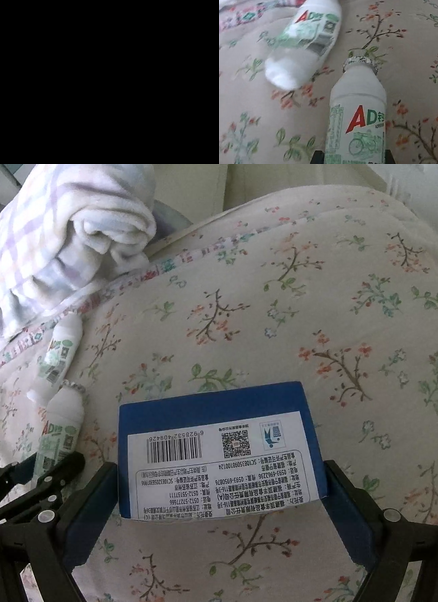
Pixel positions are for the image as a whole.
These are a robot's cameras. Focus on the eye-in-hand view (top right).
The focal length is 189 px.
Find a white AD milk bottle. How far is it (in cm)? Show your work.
Location: (356, 134)
Edges: (325, 148), (384, 154)
Apparent size = √((384 - 325)² + (154 - 148)²) = 59 px
True size ≈ 3.3 cm
Depth = focal length · true size / apparent size = 189 · 3.3 / 59 = 10.6 cm
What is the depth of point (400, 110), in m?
0.15
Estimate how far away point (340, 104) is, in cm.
11.1
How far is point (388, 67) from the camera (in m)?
0.16
